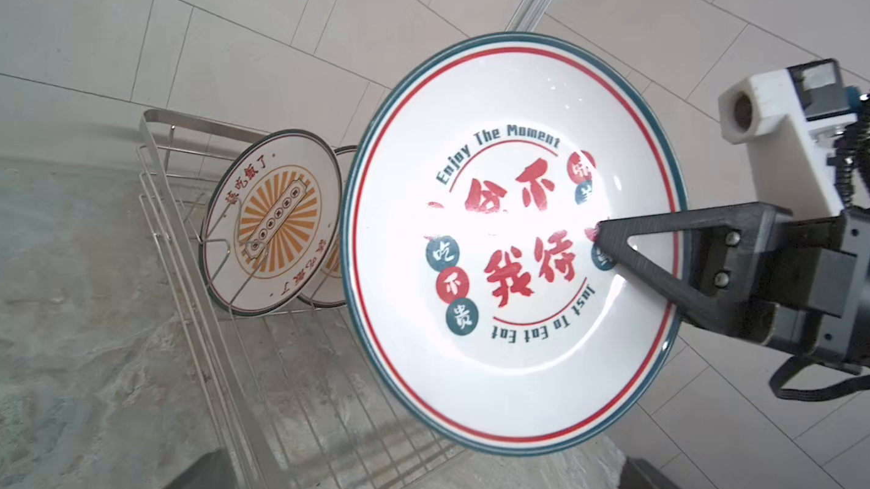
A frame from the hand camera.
The plate at [516, 146] lies to the gripper's right.
To be level with the plate at [516, 146], the gripper must still advance 15.8 centimetres.
Looking through the wrist camera, the vertical separation between the gripper's forward line and the plate at [516, 146] is 2.9 centimetres up.
